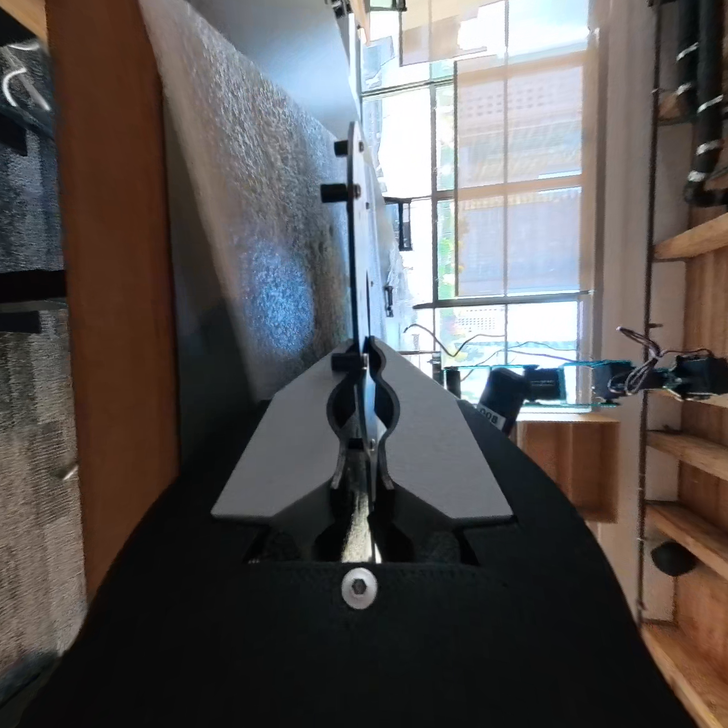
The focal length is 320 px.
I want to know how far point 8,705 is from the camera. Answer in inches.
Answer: Roughly 32.7 inches from the viewpoint.
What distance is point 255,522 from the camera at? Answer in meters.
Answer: Roughly 0.064 meters from the viewpoint.
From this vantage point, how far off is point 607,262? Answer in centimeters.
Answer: That's 302.5 centimeters.
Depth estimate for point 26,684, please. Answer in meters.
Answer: Close to 0.875 meters.
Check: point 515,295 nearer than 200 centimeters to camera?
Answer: no
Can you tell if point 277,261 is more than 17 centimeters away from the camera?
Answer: no
